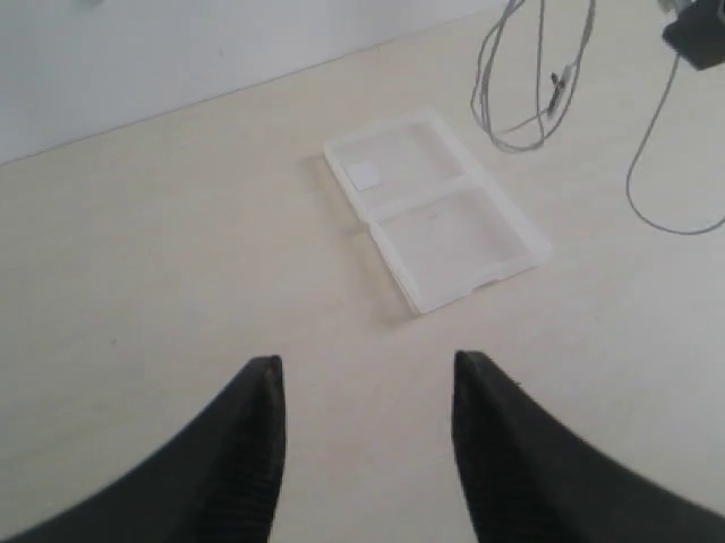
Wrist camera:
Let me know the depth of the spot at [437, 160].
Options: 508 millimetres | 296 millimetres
508 millimetres
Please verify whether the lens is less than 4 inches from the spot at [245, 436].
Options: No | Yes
Yes
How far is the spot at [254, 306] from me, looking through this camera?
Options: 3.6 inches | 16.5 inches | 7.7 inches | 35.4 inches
16.5 inches
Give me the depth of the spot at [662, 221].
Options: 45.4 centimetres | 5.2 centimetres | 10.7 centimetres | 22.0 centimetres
45.4 centimetres
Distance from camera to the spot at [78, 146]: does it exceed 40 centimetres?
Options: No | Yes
Yes
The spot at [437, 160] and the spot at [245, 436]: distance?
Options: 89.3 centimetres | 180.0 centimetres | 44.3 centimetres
44.3 centimetres
